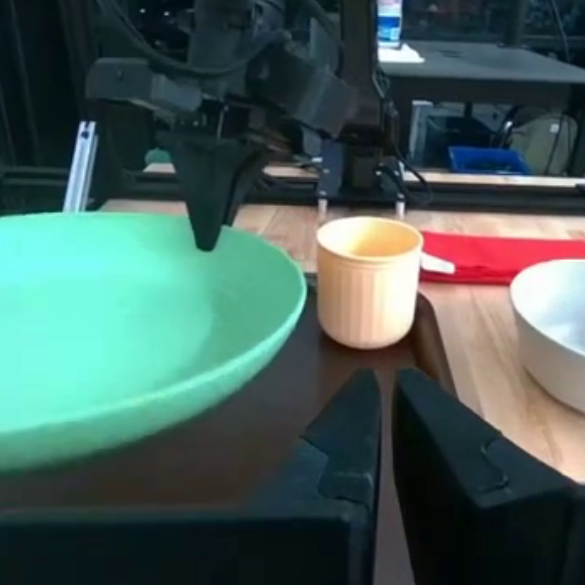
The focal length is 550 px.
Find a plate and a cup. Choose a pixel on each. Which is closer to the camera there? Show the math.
Plate: at (2, 343), depth ≈ 28.6 cm
Cup: at (349, 275), depth ≈ 41.7 cm
Compare the depths: 28.6 < 41.7
Closer: plate
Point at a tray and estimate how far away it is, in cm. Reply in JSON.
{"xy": [201, 464], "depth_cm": 34.6}
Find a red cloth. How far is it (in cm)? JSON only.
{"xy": [489, 258], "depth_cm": 61.7}
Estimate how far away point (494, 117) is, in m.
3.47
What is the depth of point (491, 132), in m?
3.42
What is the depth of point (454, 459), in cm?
6.6
